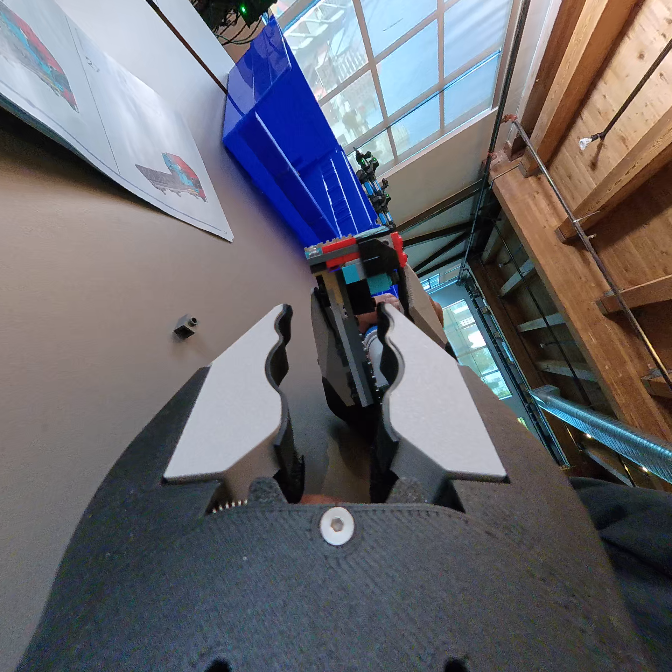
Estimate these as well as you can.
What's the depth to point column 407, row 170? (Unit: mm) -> ~4282 mm
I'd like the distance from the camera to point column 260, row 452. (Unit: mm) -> ~68 mm
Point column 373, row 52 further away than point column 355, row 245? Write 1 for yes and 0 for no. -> 1
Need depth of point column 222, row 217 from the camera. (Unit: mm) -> ~251 mm
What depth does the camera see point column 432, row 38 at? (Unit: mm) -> ~2753 mm
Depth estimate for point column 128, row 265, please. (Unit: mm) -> ~146 mm
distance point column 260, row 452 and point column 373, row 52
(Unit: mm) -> ~3807 mm
